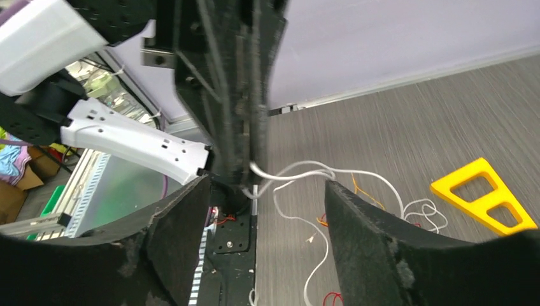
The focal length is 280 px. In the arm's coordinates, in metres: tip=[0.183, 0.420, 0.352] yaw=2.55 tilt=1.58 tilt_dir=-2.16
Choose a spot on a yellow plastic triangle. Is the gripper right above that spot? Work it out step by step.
Yellow plastic triangle: at (479, 169)
Spot straight below the gripper: (265, 185)
Gap right in the picture ~ 0.256 m
Gap up in the picture ~ 0.180 m
Picture right, in the arm's axes = (cos(yaw), sin(yaw)) = (cos(2.55), sin(2.55)) = (-0.830, 0.558)
Picture up, in the arm's axes = (-sin(yaw), cos(yaw)) = (-0.558, -0.830)
Move = gap right * picture right + gap up * picture up = 0.256 * (-0.830, 0.558) + 0.180 * (-0.558, -0.830) = (-0.313, -0.007) m
Goal = tip + move = (0.183, 0.420) + (-0.313, -0.007) = (-0.130, 0.413) m
Length of the move = sqrt((-0.313)**2 + (-0.007)**2) = 0.313 m
Lined up (within 0.02 m)? 0.313 >= 0.02, so no
